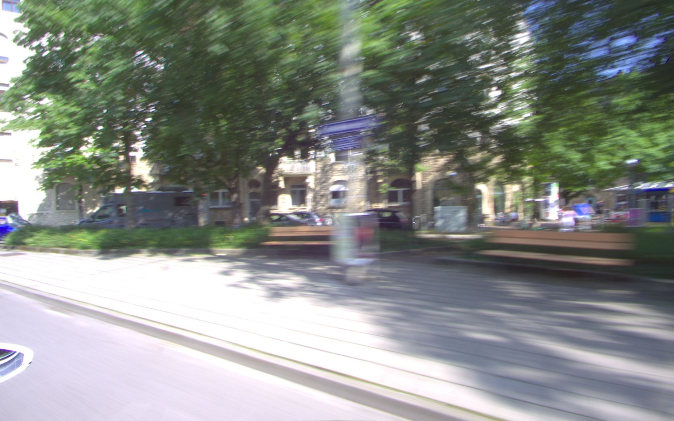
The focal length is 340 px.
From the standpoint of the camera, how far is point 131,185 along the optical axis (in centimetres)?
1483

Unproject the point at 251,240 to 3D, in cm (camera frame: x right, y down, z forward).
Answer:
(-265, 69, 1068)

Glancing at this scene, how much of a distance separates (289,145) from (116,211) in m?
10.9

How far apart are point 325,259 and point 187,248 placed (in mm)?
5173

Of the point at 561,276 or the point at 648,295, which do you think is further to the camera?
the point at 561,276

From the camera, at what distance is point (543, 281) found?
20.0ft

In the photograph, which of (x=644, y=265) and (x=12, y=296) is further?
(x=12, y=296)

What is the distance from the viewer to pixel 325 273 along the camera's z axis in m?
7.37

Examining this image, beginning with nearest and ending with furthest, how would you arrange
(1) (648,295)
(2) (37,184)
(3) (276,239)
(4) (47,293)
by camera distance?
1. (1) (648,295)
2. (4) (47,293)
3. (3) (276,239)
4. (2) (37,184)

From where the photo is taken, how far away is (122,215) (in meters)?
18.0

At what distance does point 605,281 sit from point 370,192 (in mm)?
22446

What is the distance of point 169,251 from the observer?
36.1ft

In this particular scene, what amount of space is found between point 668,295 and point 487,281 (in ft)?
8.02

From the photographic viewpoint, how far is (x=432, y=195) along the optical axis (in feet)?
85.6

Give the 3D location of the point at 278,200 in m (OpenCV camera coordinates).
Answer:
(-5.02, -1.39, 29.52)

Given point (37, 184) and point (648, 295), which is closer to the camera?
point (648, 295)

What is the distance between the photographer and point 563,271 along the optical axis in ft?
20.4

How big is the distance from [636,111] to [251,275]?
7.77m

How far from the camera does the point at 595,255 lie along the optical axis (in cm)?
641

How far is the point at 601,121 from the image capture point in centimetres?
800

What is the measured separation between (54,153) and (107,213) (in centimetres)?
888

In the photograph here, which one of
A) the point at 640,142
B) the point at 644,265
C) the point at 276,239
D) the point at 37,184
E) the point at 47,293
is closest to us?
the point at 644,265

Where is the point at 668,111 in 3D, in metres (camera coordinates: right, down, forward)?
(6.26, -1.92, 6.52)
